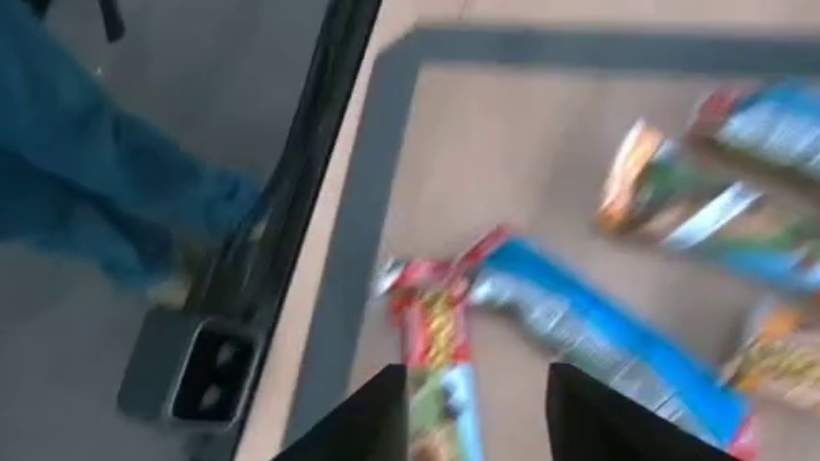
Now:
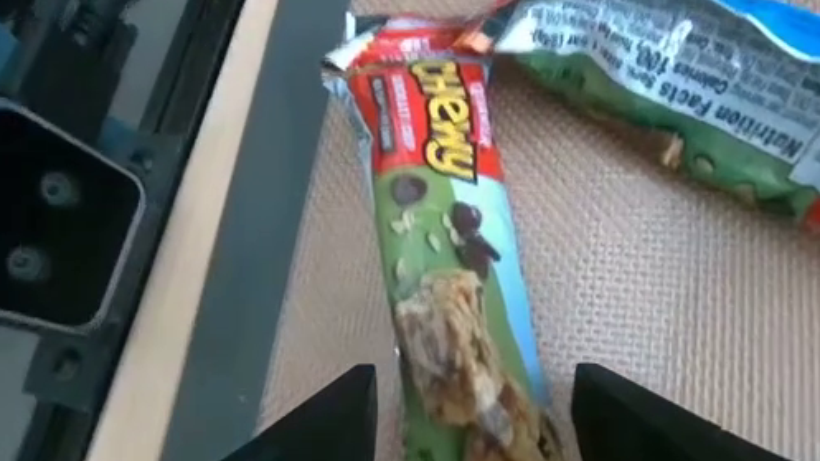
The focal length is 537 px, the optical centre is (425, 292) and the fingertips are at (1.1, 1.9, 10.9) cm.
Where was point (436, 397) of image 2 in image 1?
out of view
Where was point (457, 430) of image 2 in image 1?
out of view
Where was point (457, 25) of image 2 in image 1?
[447, 267]
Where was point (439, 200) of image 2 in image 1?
[434, 383]
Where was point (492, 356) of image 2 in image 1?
out of view
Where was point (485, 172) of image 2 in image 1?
[460, 360]
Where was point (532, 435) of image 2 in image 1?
out of view
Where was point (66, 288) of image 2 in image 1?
[224, 404]
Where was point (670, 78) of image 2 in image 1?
[555, 326]
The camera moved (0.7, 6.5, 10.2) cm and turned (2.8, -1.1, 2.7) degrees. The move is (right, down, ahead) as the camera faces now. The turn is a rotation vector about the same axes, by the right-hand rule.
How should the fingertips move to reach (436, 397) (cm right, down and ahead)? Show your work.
In image 1: out of view, so can't triangulate
Depth ≈ 9.5 cm
Right of the camera = (x - centre x) × depth / focal length = (436 - 425) × 9.5 / 537 = 0.2 cm
Down from the camera = (y - centre y) × depth / focal length = (397 - 292) × 9.5 / 537 = 1.9 cm
From the fingertips = (right, down, depth) - fingertips = (0.2, 1.9, 9.5) - (1.1, 1.9, 10.9) = (-0.9, 0.0, -1.4) cm
Between the fingers? yes
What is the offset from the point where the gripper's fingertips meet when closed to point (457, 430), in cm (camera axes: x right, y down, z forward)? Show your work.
In image 1: out of view, so can't triangulate
Depth ≈ 9.4 cm
Right of the camera = (x - centre x) × depth / focal length = (457 - 425) × 9.4 / 537 = 0.6 cm
Down from the camera = (y - centre y) × depth / focal length = (430 - 292) × 9.4 / 537 = 2.4 cm
From the fingertips = (right, down, depth) - fingertips = (0.6, 2.4, 9.4) - (1.1, 1.9, 10.9) = (-0.5, 0.5, -1.5) cm
Between the fingers? yes
